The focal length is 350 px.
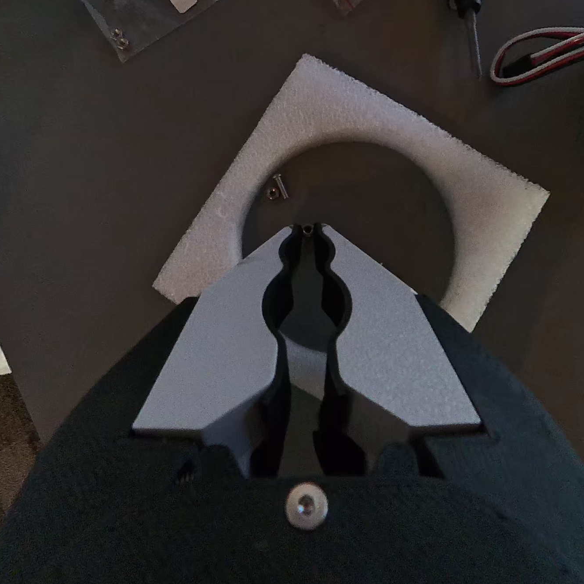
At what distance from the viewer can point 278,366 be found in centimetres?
7.8

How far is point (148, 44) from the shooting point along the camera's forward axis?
15.9 cm

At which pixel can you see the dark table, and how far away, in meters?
[118,157], 0.160 meters

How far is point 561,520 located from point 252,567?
0.146ft

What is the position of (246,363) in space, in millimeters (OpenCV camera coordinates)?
(-9, 15, 79)

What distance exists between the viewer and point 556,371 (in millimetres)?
145

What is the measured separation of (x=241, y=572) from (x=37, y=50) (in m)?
0.22

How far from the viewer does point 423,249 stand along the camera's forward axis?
149mm

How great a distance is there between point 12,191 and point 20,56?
0.06 m

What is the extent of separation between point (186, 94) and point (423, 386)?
0.517 feet

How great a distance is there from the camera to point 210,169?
0.514 feet

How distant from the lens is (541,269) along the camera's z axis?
146 mm

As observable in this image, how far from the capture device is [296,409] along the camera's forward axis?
0.504ft

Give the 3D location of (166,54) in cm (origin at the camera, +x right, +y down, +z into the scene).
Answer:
(-5.8, -11.1, 15.8)

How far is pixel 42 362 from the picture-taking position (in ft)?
0.53
